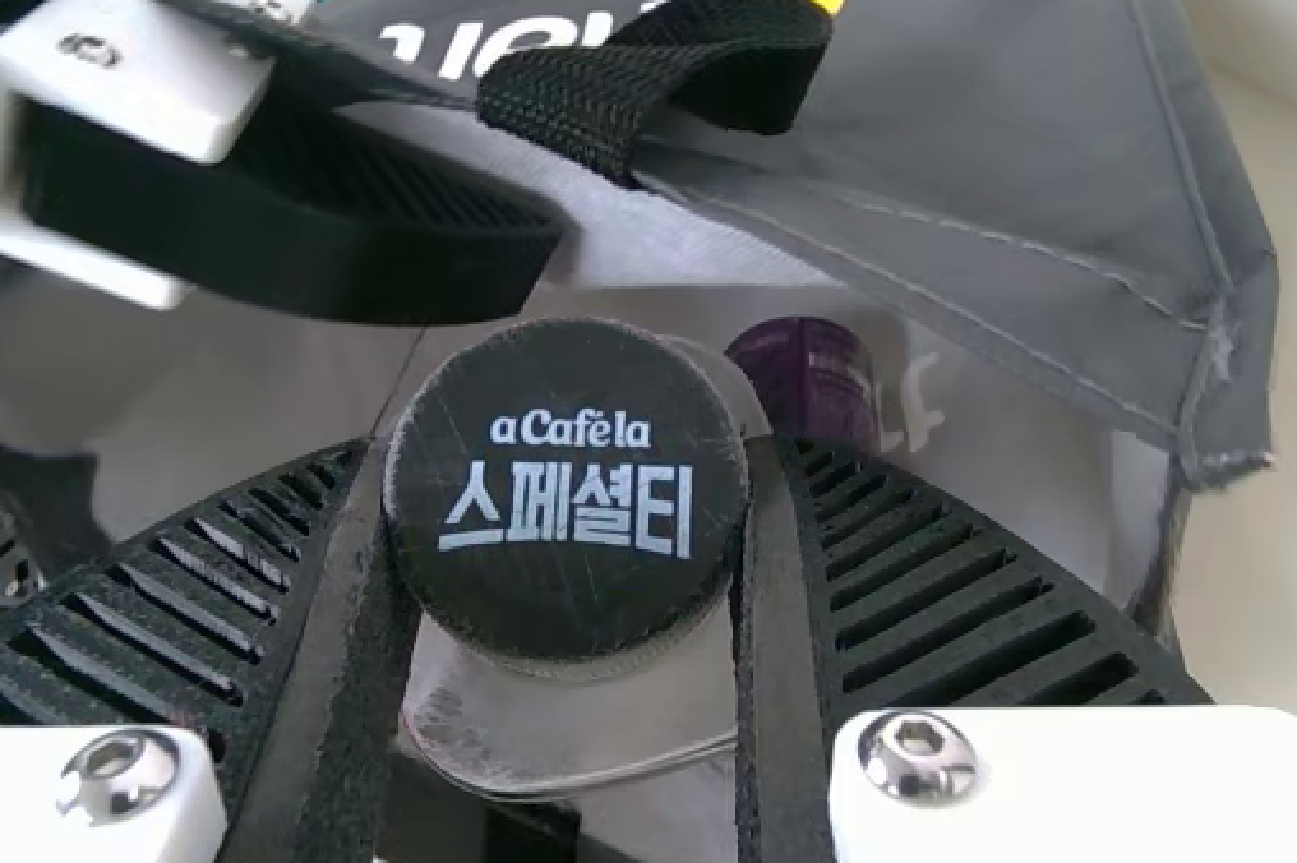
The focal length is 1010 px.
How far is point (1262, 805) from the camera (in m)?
0.059
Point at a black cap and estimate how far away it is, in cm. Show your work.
Pixel: (562, 473)
Endpoints: (386, 491), (744, 491)
Apparent size = 744 - 386 = 358 px
Physical size ~ 3.7 cm
Depth = focal length * physical size / apparent size = 1010 * 3.7 / 358 = 10.4 cm
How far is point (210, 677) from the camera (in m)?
0.079
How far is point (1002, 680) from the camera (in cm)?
7.7
